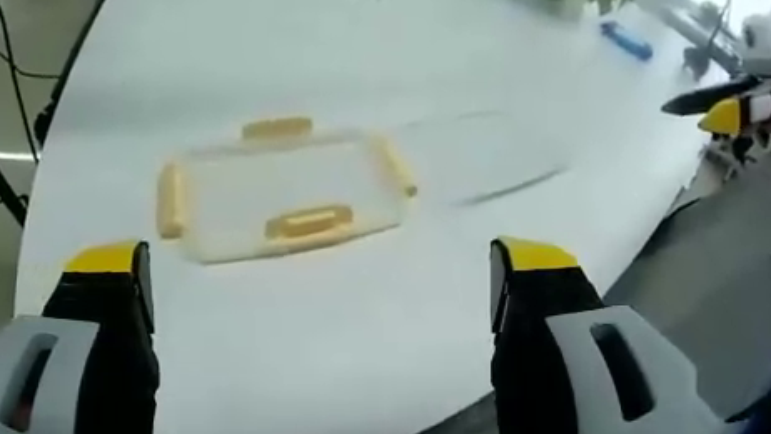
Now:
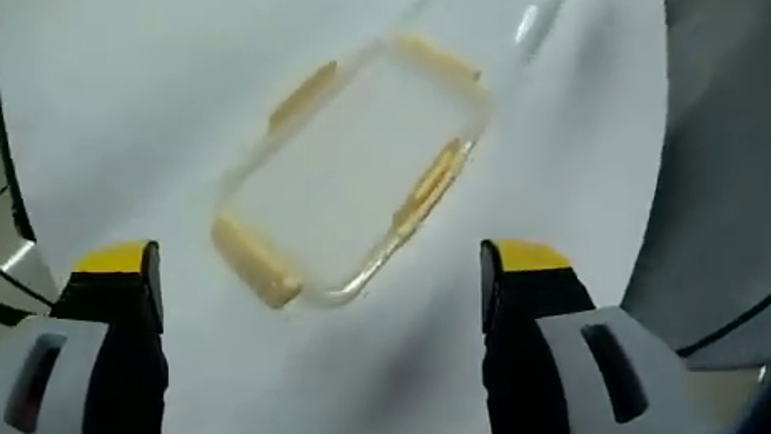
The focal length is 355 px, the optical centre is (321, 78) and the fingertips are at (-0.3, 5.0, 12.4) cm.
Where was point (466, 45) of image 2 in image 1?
[421, 167]
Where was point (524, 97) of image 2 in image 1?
[444, 226]
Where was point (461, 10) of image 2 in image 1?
[444, 144]
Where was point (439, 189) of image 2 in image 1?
[318, 239]
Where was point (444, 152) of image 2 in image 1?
[331, 209]
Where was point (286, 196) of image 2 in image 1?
[221, 180]
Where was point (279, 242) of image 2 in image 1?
[193, 204]
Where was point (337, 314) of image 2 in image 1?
[196, 268]
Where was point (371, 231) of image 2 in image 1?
[255, 235]
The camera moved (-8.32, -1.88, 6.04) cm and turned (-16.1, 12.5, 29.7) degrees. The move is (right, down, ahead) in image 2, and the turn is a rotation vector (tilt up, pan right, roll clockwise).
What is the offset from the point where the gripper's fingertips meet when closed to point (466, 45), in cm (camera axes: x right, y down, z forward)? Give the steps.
Match in image 1: (421, 167)
Lens distortion: small
Corrected for the turn = (421, 167) rotated by (16.1, -12.5, -29.7) degrees = (347, 29)
Disparity in x = 347 - 466 = -119 px
Pixels from centre = 347 - 321 = 26 px
Depth = (focal length * move right - pixels from centre * move ahead) / disparity = (355 * (-8.32) - 26 * 6.04) / (-119) = (-2953.6 - 157.04) / (-119) = -3110.64 / (-119) = 26.1 cm
Right of the camera: about 11.4 cm
Down from the camera: about -2.6 cm
Offset = (right, down, depth) - fingertips = (11.4, -2.6, 26.1) - (-0.3, 5.0, 12.4) = (11.7, -7.6, 13.7) cm
Would the fingertips close on that exact spot? no
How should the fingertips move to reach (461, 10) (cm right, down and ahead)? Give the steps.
Match in image 1: (444, 144)
Lens distortion: small
Corrected for the turn = (444, 144) rotated by (16.1, -12.5, -29.7) degrees = (356, -1)
Disparity in x = 356 - 461 = -105 px
Pixels from centre = 356 - 321 = 35 px
Depth = (focal length * move right - pixels from centre * move ahead) / disparity = (355 * (-8.32) - 35 * 6.04) / (-105) = (-2953.6 - 211.4) / (-105) = -3165 / (-105) = 30.1 cm
Right of the camera: about 12.7 cm
Down from the camera: about -6.2 cm
Offset = (right, down, depth) - fingertips = (12.7, -6.2, 30.1) - (-0.3, 5.0, 12.4) = (13.0, -11.2, 17.7) cm
Would the fingertips close on that exact spot? no
